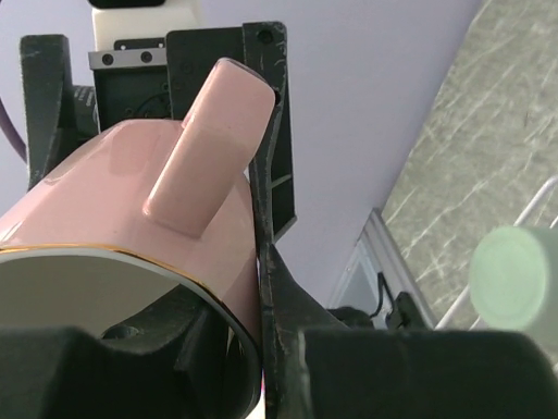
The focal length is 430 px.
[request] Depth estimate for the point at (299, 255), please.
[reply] ~85.4 cm.
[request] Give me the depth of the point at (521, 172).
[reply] ~47.7 cm.
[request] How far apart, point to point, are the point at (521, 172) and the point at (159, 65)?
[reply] ~42.0 cm.
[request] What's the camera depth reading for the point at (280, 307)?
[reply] ~8.9 cm.
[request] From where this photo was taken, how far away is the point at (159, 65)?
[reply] ~21.7 cm.
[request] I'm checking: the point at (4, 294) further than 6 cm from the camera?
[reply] Yes.
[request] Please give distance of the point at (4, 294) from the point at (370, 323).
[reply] ~51.1 cm.
